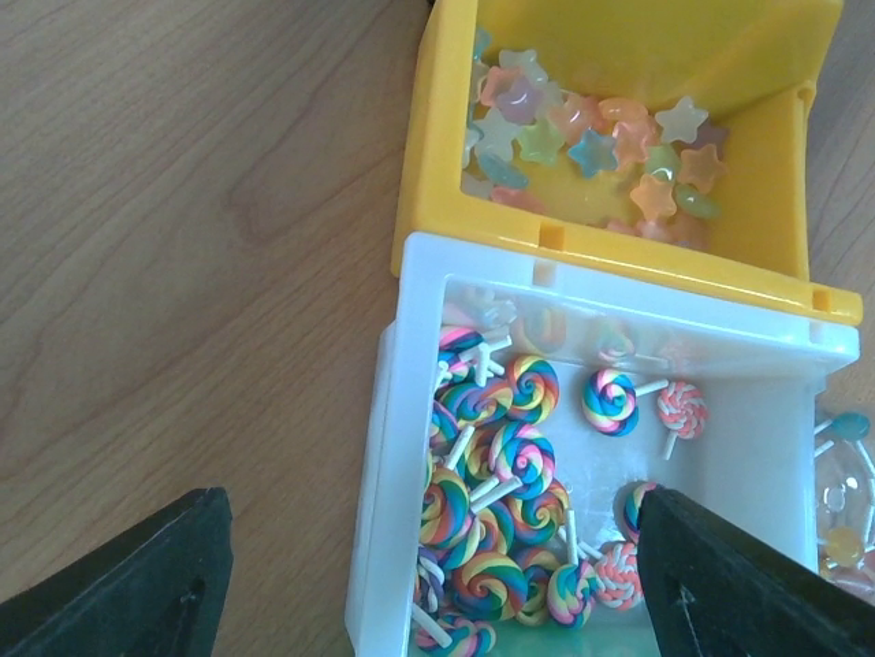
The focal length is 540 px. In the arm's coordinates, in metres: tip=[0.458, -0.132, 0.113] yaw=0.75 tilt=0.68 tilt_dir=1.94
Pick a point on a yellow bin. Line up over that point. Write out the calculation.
Yellow bin: at (745, 58)
Where the gripper would land: (409, 509)
Gap right in the image ≈ 0.141 m
Gap up in the image ≈ 0.161 m
Image right, in the arm's axes = (cos(yaw), sin(yaw)) = (cos(0.75), sin(0.75)) = (0.732, 0.682)
Image up, in the arm's axes = (-sin(yaw), cos(yaw)) = (-0.682, 0.732)
Move = gap right × image right + gap up × image up = 0.141 × (0.732, 0.682) + 0.161 × (-0.682, 0.732) = (-0.007, 0.214) m
New position = tip + move = (0.458, -0.132) + (-0.007, 0.214) = (0.451, 0.082) m
Distance to move = √((-0.007)² + 0.214²) = 0.214 m
Lined up to begin with (within 0.02 m)? 0.214 ≥ 0.02, so no
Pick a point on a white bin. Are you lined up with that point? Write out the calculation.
White bin: at (760, 363)
Where the gripper would land: (409, 509)
Gap right in the image ≈ 0.128 m
Gap up in the image ≈ 0.039 m
Image right, in the arm's axes = (cos(yaw), sin(yaw)) = (cos(0.75), sin(0.75)) = (0.732, 0.682)
Image up, in the arm's axes = (-sin(yaw), cos(yaw)) = (-0.682, 0.732)
Move = gap right × image right + gap up × image up = 0.128 × (0.732, 0.682) + 0.039 × (-0.682, 0.732) = (0.067, 0.116) m
New position = tip + move = (0.458, -0.132) + (0.067, 0.116) = (0.525, -0.016) m
Distance to move = √(0.067² + 0.116²) = 0.134 m
Lined up (within 0.02 m)? 0.134 ≥ 0.02, so no
